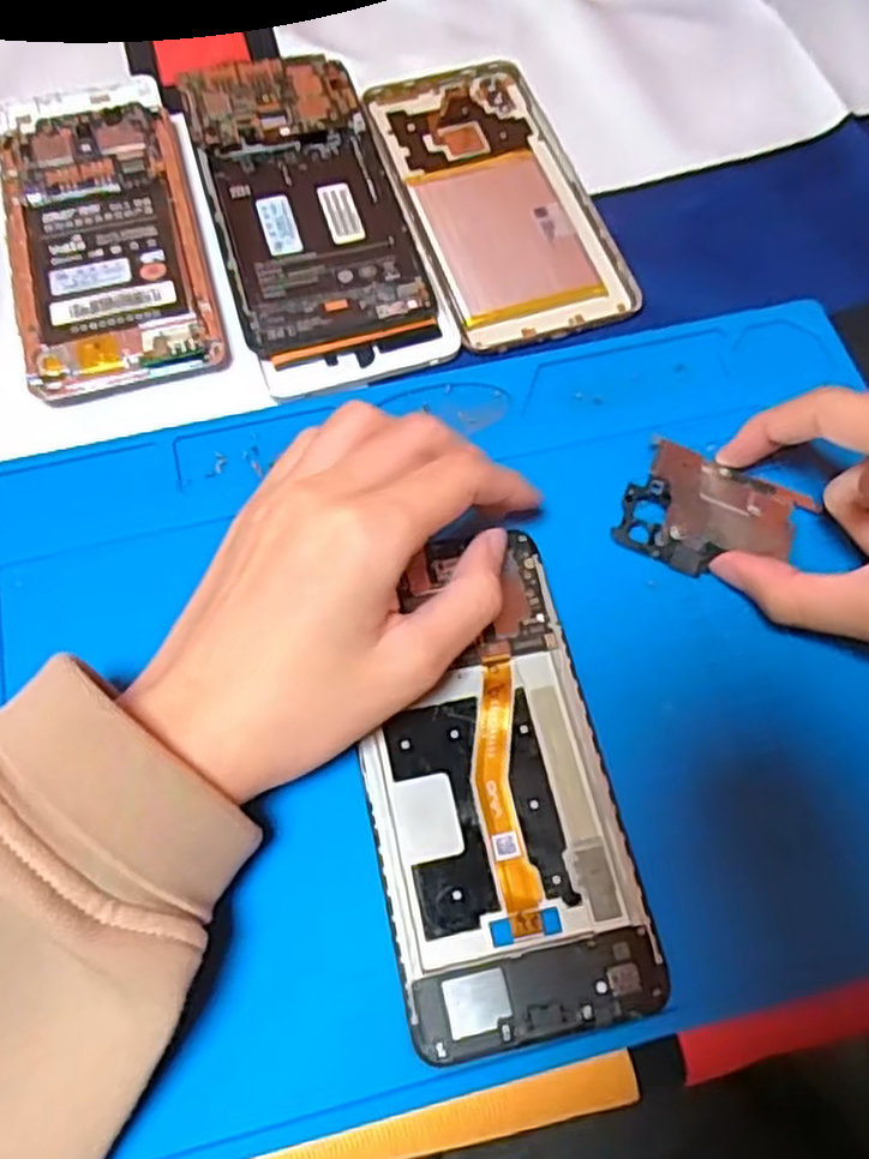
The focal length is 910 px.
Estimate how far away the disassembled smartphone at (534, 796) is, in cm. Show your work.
Opposite edges: (510, 533), (655, 1012)
Actual size parallel to the image plane ≈ 15.0 cm
Apparent size = √((655 − 510)² + (1012 − 533)²) = 500 px
Depth = focal length × actual size / apparent size = 910 × 15.0 / 500 = 27.3 cm
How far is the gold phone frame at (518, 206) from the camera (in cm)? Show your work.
Opposite edges: (445, 71), (561, 336)
Actual size parallel to the image plane ≈ 12.0 cm
Apparent size = √((561 − 445)² + (336 − 71)²) = 289 px
Depth = focal length × actual size / apparent size = 910 × 12.0 / 289 = 37.8 cm
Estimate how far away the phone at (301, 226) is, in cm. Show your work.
Opposite edges: (267, 59), (361, 383)
Actual size parallel to the image plane ≈ 13.5 cm
Apparent size = √((361 − 267)² + (383 − 59)²) = 337 px
Depth = focal length × actual size / apparent size = 910 × 13.5 / 337 = 36.5 cm
